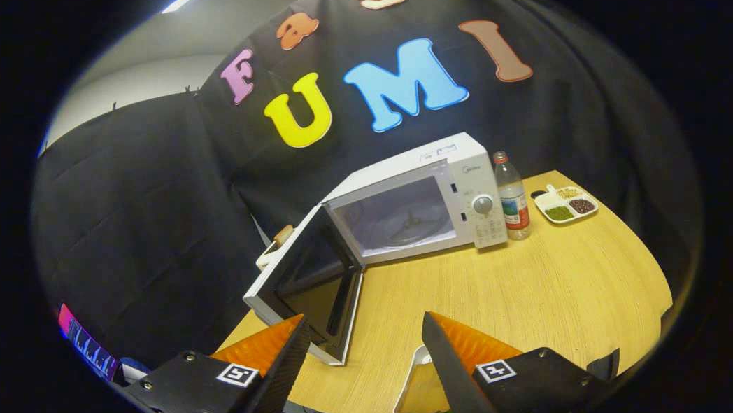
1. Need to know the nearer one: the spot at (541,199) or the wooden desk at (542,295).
The wooden desk at (542,295).
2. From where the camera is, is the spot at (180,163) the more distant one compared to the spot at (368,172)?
Yes.
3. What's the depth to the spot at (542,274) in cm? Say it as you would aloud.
Thirty centimetres.
